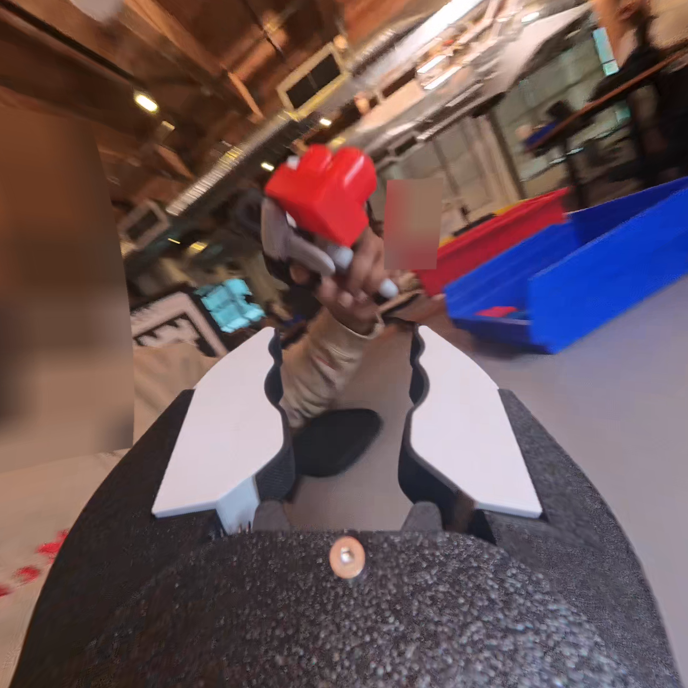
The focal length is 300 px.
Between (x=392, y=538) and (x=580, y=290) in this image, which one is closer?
(x=392, y=538)

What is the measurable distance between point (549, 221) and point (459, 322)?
0.501m

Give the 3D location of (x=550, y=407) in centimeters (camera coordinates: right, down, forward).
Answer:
(20.2, 6.2, 28.8)

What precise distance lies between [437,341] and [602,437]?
0.217 metres

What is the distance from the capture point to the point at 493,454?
0.070 metres

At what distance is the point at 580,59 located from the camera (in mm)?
4748

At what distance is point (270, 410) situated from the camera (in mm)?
83

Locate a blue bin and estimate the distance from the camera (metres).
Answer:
(592, 300), 0.351 metres

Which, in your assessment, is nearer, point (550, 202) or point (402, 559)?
point (402, 559)

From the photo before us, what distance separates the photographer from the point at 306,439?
464mm

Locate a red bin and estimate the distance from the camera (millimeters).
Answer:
[492, 231], 792 millimeters

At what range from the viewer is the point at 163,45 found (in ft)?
7.726

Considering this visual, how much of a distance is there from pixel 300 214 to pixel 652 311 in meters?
0.419

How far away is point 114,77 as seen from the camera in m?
2.669

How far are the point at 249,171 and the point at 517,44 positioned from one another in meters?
4.350

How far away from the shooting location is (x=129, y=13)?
2038 mm

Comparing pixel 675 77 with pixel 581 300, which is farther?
pixel 675 77

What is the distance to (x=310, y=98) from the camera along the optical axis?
308.3 centimetres

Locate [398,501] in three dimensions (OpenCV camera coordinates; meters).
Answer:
(0.052, 0.150, 0.281)
